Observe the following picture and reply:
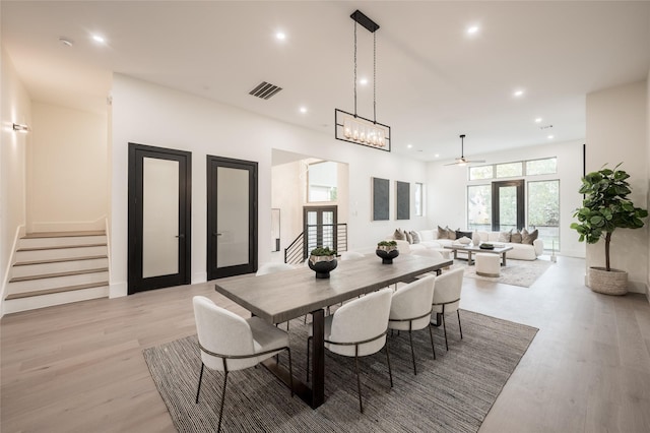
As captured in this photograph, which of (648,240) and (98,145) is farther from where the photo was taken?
(98,145)

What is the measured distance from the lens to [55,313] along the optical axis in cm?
352

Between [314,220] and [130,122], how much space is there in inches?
245

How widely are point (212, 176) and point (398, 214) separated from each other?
6470 mm

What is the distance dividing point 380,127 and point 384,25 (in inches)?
42.7

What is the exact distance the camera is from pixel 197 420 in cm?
173

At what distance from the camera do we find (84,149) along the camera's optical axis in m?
5.85

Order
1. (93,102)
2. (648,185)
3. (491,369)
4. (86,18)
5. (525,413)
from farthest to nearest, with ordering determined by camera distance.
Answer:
(93,102) > (648,185) > (86,18) > (491,369) > (525,413)

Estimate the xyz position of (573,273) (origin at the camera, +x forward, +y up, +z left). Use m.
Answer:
(5.65, -1.19, -5.17)

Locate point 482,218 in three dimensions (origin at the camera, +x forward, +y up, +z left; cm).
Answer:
(969, -5, -564)

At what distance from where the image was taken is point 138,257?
169 inches

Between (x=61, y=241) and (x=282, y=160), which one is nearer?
(x=61, y=241)

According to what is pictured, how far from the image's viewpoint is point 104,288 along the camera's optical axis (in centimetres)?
416

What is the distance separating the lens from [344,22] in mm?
2982

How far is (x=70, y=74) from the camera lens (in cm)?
420

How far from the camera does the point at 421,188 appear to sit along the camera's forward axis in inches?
433

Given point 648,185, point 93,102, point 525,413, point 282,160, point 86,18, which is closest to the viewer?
point 525,413

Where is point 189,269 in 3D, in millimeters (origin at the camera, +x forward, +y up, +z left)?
(4781, -939, 2388)

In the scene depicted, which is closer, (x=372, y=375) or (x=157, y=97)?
(x=372, y=375)

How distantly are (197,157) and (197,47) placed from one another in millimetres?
1937

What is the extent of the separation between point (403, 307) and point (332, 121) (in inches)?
195

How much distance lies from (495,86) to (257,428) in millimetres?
5556

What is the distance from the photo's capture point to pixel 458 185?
10.2 metres
